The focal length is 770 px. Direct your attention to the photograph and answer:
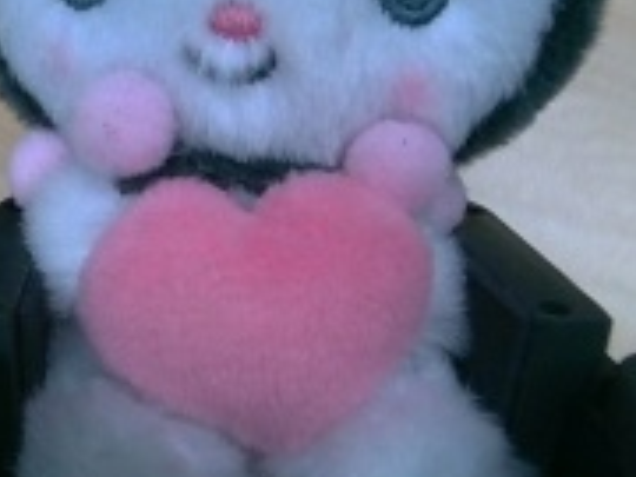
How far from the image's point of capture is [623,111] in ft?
0.775

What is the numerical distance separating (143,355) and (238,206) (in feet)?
0.051

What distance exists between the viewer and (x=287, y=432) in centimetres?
6.5

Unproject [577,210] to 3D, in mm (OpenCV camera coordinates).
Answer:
(70, -8, 231)

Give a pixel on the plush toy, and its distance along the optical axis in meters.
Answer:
(256, 150), 0.070 meters

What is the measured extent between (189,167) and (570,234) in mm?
177

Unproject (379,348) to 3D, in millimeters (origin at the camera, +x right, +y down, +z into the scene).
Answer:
(5, 9, 66)

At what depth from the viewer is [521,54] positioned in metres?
0.072

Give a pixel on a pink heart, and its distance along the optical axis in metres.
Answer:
[259,287], 0.063 metres

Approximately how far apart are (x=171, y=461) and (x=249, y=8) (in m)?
0.039

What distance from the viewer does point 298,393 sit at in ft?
0.208

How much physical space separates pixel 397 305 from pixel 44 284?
0.036 m

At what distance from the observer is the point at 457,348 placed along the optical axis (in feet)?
0.277

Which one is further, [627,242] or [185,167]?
[627,242]

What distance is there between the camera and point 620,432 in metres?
0.071

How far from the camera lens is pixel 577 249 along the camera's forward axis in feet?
0.752

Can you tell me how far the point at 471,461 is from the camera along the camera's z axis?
6.9cm
